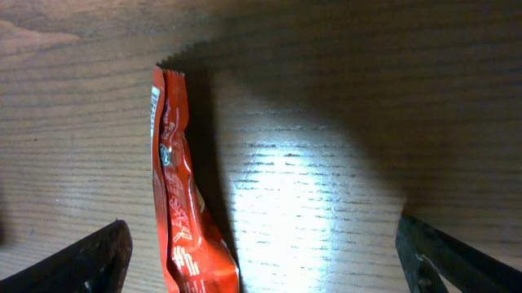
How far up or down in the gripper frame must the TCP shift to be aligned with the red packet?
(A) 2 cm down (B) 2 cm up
(A)
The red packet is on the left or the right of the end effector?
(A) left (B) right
(A)
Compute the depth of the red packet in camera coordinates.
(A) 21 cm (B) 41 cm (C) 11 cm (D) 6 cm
(C)
